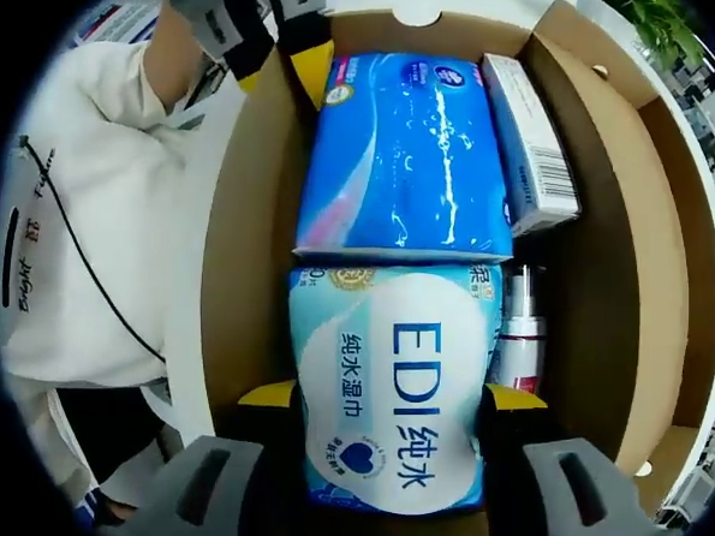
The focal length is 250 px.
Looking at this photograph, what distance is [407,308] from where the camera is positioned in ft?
0.29

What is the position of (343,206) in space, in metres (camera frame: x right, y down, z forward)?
(-0.006, -0.025, 0.102)

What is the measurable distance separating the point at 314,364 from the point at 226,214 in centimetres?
6.6

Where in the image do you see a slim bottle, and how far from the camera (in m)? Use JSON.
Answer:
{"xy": [519, 340], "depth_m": 0.107}

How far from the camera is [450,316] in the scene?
8.6 cm

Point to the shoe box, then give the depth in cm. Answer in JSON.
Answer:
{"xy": [597, 238], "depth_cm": 7.2}

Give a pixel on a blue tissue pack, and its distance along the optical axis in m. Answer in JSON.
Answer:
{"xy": [405, 154], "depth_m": 0.102}

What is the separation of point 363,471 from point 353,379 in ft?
0.14

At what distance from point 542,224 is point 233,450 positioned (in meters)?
0.15

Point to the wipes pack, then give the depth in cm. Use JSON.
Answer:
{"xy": [393, 382], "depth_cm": 8.4}

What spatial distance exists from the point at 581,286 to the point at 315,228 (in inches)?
4.94

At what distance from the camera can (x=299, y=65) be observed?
106 millimetres

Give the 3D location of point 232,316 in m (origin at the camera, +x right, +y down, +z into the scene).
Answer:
(-0.047, 0.018, 0.086)

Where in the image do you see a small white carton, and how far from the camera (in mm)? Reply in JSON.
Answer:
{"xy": [529, 142], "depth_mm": 88}

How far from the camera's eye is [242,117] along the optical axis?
85 mm

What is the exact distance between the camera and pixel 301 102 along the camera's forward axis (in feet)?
0.43

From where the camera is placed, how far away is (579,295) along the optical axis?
8.4 cm

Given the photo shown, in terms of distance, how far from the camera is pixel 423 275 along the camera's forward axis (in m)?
0.09

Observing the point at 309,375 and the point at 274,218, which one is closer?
the point at 309,375

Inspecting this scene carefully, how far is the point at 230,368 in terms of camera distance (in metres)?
0.08

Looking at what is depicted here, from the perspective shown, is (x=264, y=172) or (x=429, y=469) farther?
(x=264, y=172)
